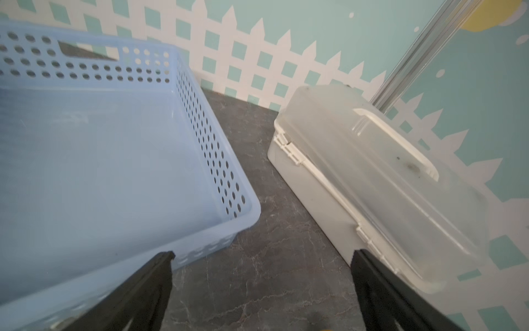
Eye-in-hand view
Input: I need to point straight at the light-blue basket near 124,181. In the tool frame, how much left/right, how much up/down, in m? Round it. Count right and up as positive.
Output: [-0.17, -0.04]
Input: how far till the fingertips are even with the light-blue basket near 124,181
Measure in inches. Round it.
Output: 5
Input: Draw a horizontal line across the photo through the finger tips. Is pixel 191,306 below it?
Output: yes
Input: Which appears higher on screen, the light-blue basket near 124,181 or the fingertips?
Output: the light-blue basket near 124,181
